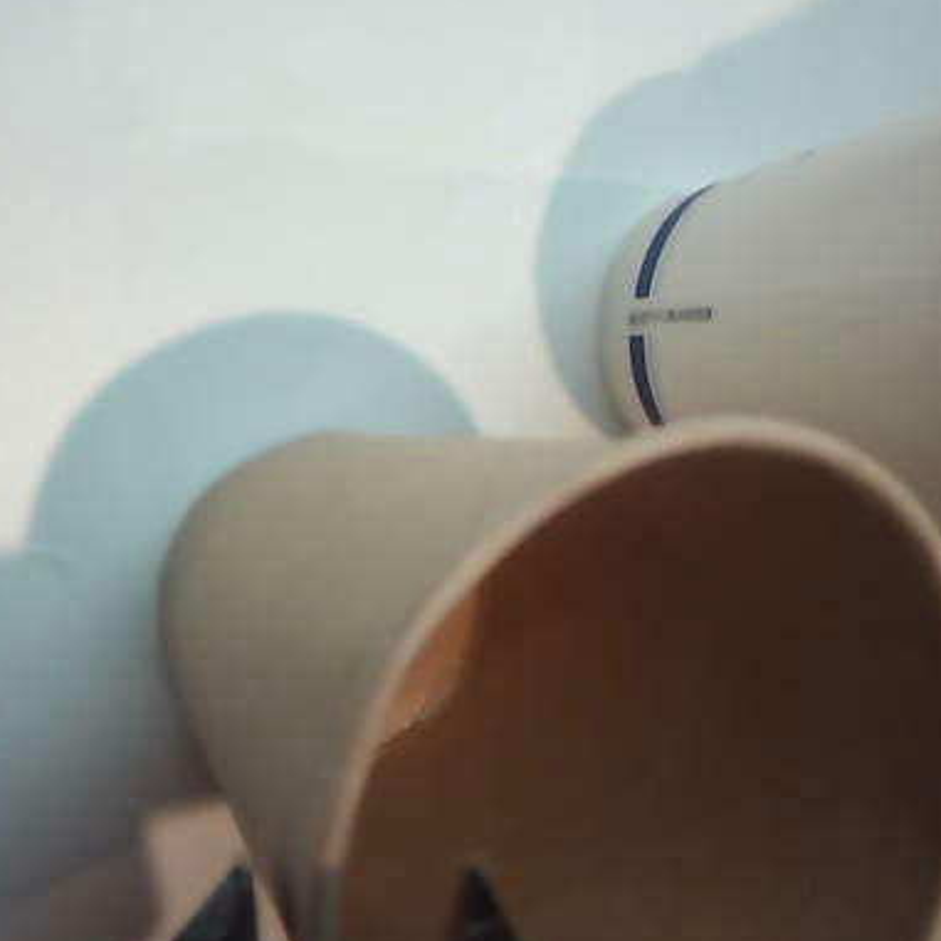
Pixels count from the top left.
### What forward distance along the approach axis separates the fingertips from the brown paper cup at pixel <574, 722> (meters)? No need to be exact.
0.06 meters

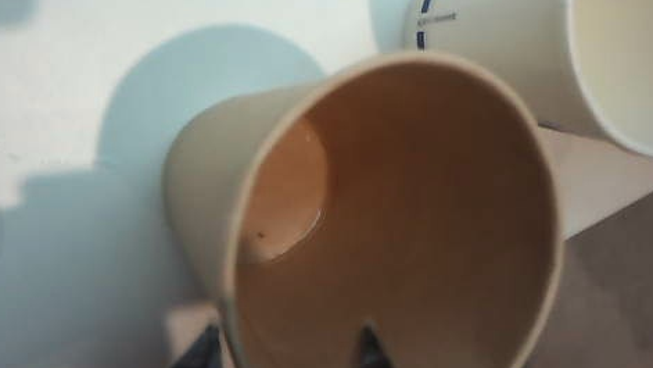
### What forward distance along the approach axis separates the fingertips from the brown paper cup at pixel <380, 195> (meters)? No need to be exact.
0.08 meters

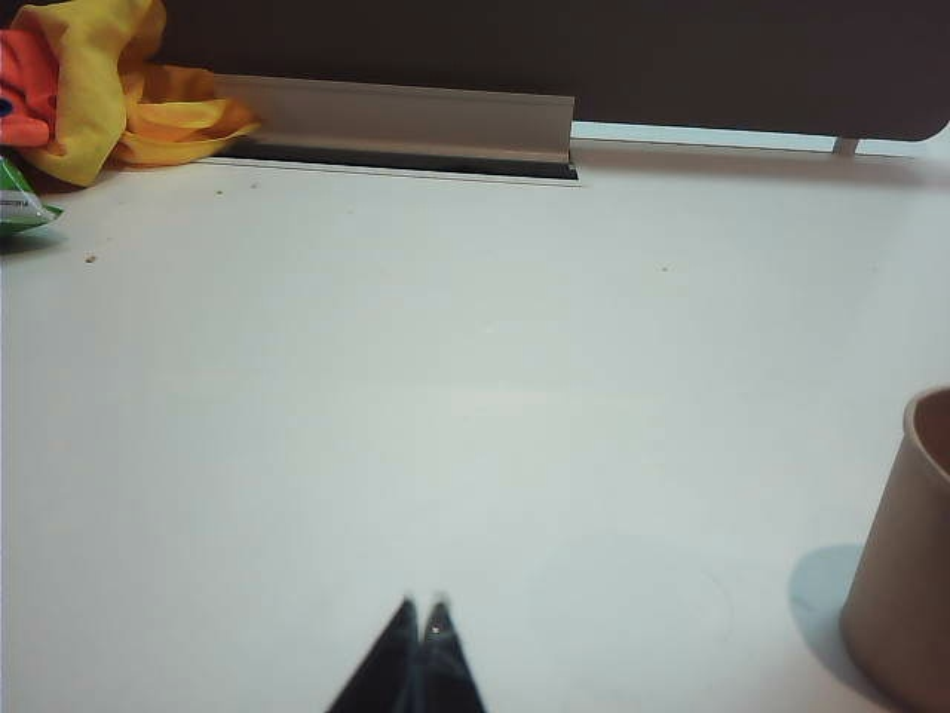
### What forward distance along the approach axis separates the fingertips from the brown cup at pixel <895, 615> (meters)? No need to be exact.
0.09 meters

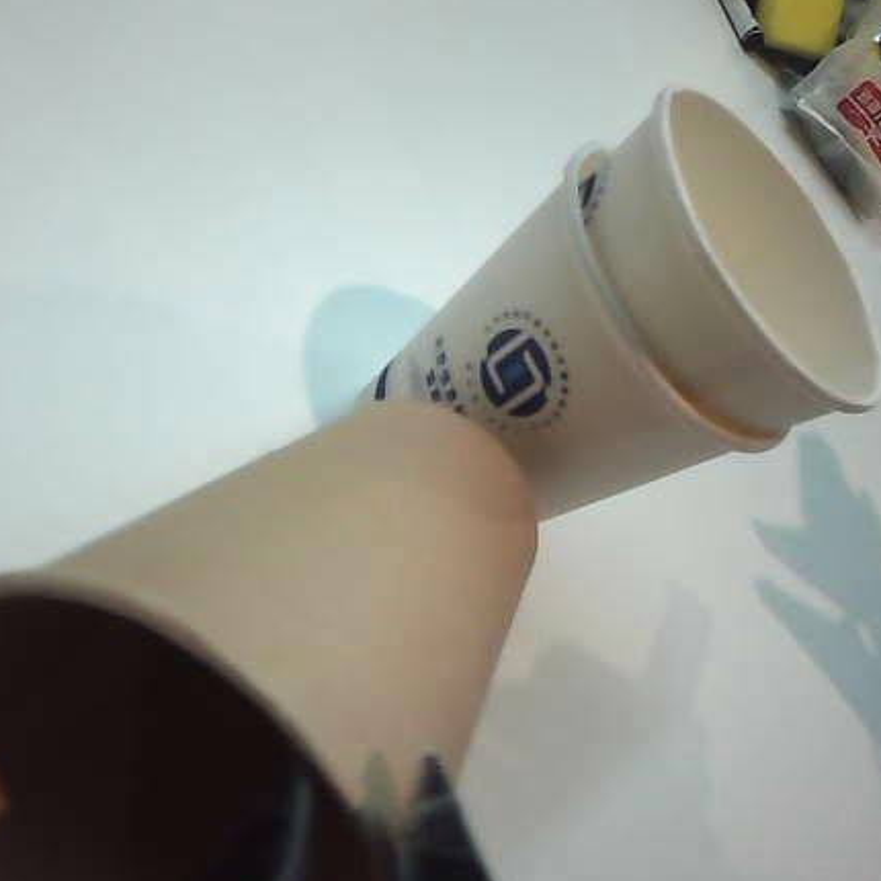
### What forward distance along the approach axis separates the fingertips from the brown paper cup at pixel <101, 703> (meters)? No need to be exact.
0.05 meters

